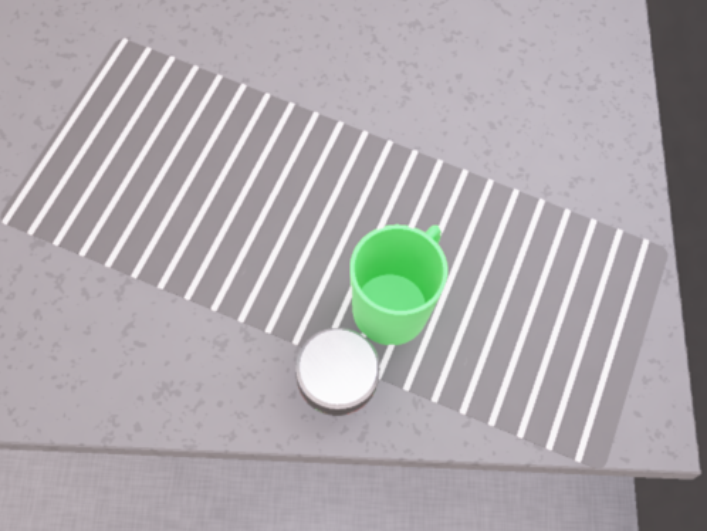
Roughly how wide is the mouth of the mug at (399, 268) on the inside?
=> around 0.088 m
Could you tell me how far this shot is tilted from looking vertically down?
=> around 24°
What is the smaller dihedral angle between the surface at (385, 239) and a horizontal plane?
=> around 87°
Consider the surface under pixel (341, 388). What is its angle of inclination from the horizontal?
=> around 0°
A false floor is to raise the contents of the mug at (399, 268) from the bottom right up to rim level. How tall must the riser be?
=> around 0.102 m
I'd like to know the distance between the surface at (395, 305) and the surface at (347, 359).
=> around 0.092 m
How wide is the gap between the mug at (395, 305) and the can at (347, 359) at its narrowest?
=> around 0.009 m
